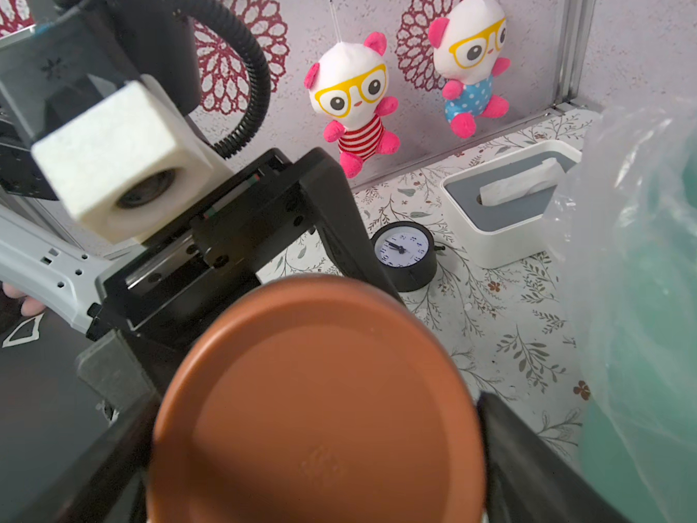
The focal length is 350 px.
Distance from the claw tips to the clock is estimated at 0.388 m.
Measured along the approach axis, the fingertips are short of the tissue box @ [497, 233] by 0.300 m.
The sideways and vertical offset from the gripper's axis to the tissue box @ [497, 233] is 0.208 m to the right and 0.112 m down.
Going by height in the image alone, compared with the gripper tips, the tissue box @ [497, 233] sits higher.
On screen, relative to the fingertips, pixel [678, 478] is lower.
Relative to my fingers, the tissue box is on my right.
